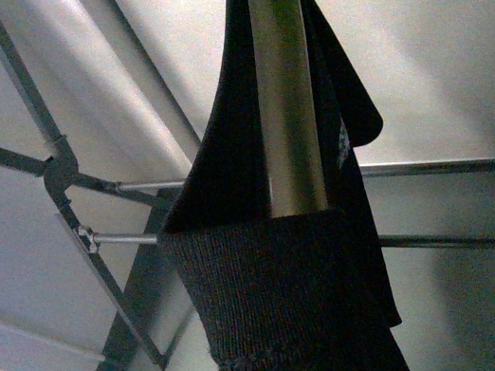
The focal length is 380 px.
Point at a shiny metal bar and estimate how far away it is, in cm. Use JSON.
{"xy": [304, 191], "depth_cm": 9.1}
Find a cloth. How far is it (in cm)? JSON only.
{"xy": [290, 292], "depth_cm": 6.9}
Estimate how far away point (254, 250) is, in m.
0.069
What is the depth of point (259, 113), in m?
0.101
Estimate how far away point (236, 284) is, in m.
0.069
